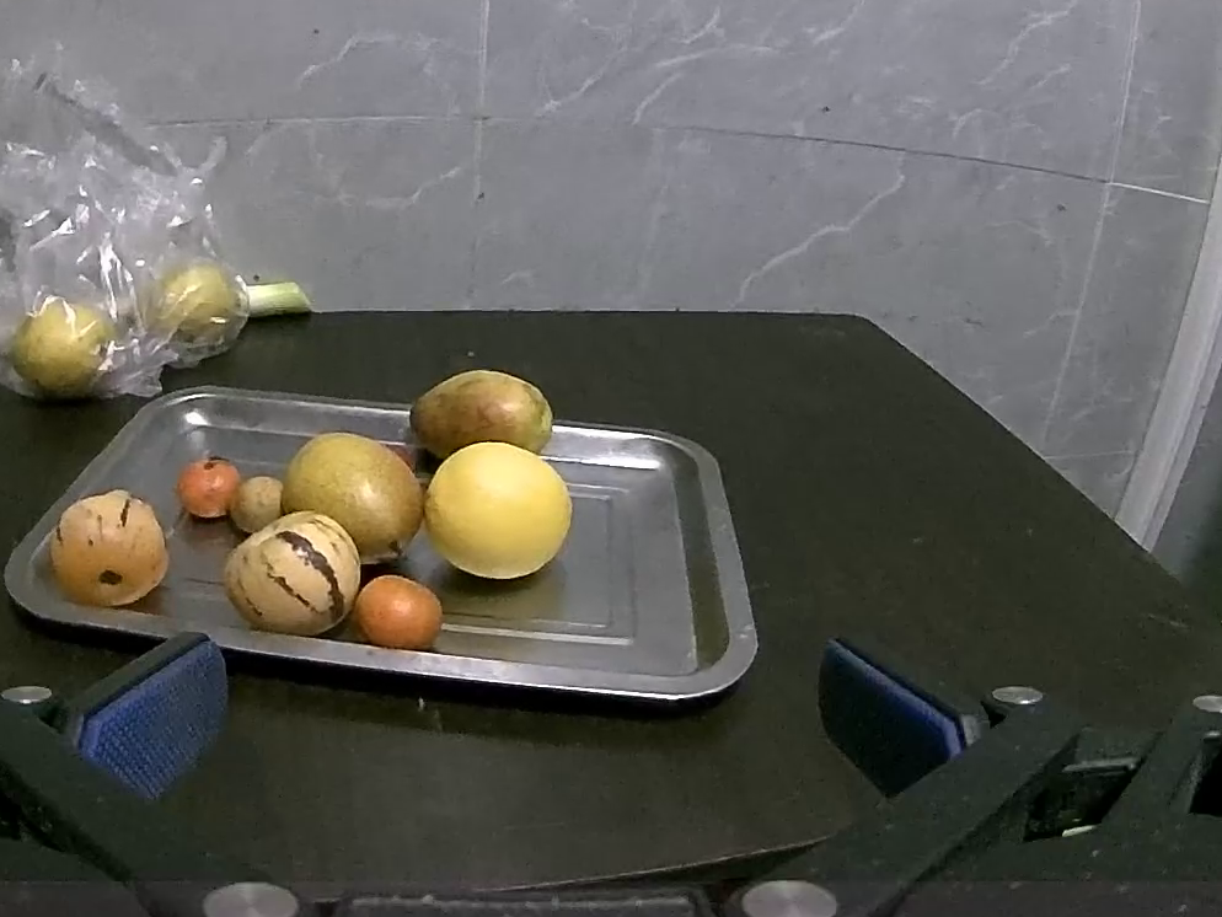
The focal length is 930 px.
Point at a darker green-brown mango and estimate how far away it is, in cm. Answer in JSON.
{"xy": [482, 413], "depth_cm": 42.5}
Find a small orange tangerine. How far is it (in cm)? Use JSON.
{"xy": [398, 610], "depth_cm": 32.2}
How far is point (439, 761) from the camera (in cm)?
29.4
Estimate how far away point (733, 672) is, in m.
0.316
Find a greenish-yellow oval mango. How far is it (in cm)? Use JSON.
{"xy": [353, 497], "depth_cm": 35.7}
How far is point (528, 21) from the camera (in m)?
0.584
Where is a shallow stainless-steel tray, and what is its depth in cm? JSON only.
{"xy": [673, 558], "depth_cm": 40.4}
